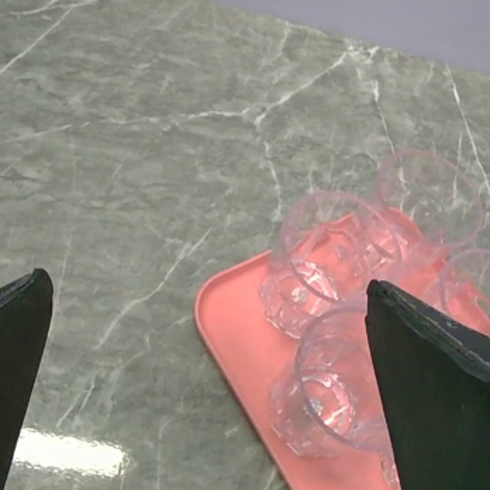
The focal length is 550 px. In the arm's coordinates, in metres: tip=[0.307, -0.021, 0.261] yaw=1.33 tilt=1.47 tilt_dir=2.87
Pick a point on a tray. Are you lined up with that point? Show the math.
Tray: pixel (203, 292)
Where the gripper would land if lowered vertically: (130, 459)
Offset right in the picture ≈ 0.041 m
Offset up in the picture ≈ 0.117 m
Picture right, in the arm's axes = (cos(yaw), sin(yaw)) = (cos(1.33), sin(1.33)) = (0.238, 0.971)
Picture up, in the arm's axes = (-sin(yaw), cos(yaw)) = (-0.971, 0.238)
Move = offset right × picture right + offset up × picture up = 0.041 × (0.238, 0.971) + 0.117 × (-0.971, 0.238) = (-0.104, 0.068) m
New position = tip + move = (0.307, -0.021) + (-0.104, 0.068) = (0.203, 0.047) m
Distance to move = √((-0.104)² + 0.068²) = 0.124 m
Lined up (within 0.02 m)? 0.124 ≥ 0.02, so no
